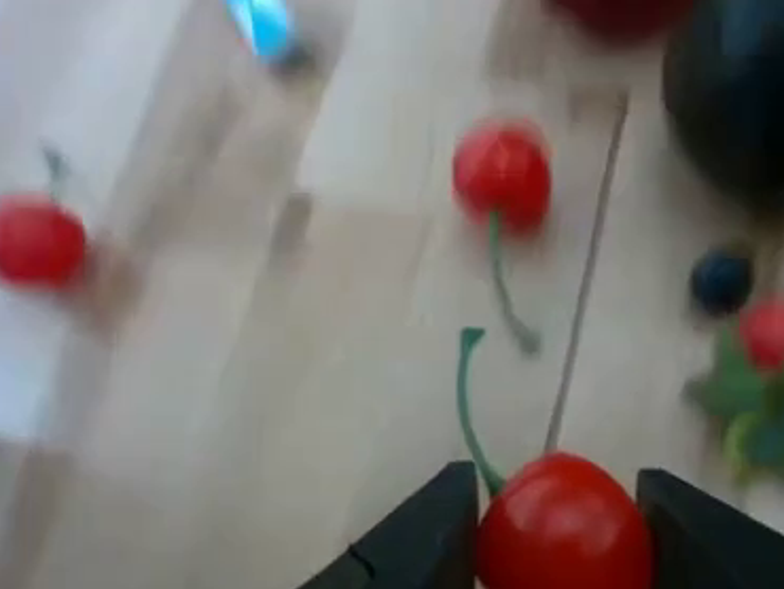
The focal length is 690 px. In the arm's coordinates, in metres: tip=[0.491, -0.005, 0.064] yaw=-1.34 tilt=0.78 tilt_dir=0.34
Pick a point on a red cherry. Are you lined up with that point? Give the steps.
Red cherry: pixel (558, 549)
Spot straight below the gripper: (558, 494)
Gap right in the picture ≈ -0.001 m
Gap up in the picture ≈ -0.012 m
Picture right, in the arm's axes = (cos(yaw), sin(yaw)) = (cos(-1.34), sin(-1.34)) = (0.229, -0.973)
Picture up, in the arm's axes = (-sin(yaw), cos(yaw)) = (0.973, 0.229)
Move = gap right * picture right + gap up * picture up = -0.001 * (0.229, -0.973) + (-0.012) * (0.973, 0.229) = (-0.012, -0.002) m
New position = tip + move = (0.491, -0.005) + (-0.012, -0.002) = (0.479, -0.007) m
Length of the move = sqrt((-0.012)^2 + (-0.002)^2) = 0.012 m
Lined up (within 0.02 m)? 0.012 < 0.02, so yes
